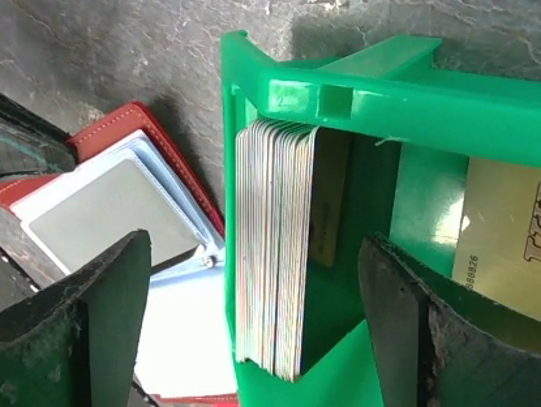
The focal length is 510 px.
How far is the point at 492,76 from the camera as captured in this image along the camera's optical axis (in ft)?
0.518

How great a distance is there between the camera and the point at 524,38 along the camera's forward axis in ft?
0.492

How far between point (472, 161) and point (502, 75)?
0.028 meters

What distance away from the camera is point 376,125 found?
99 mm

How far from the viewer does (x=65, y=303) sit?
93 mm

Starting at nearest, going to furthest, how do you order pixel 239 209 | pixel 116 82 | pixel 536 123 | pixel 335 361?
pixel 536 123 → pixel 239 209 → pixel 335 361 → pixel 116 82

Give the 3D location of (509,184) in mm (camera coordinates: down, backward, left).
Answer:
(-6, -164, -76)

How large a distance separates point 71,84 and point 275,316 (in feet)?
0.524

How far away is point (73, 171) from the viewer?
0.746 feet

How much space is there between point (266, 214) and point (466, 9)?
8.7 cm

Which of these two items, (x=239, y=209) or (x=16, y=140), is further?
(x=16, y=140)

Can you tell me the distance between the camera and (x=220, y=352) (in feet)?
0.850

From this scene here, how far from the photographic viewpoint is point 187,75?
8.26 inches

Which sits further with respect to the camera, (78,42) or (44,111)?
(44,111)

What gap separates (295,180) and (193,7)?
3.93 inches

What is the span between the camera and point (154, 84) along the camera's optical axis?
21.9 centimetres

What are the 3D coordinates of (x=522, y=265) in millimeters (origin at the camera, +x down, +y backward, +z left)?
(20, -170, -83)

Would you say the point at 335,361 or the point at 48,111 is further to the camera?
the point at 48,111

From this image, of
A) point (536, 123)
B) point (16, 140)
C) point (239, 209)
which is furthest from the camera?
point (16, 140)

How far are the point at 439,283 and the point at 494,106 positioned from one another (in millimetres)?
37

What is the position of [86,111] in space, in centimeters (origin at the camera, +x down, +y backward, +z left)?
(-4.5, -24.5, 9.0)

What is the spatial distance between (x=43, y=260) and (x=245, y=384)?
0.195 meters

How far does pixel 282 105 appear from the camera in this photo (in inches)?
4.14
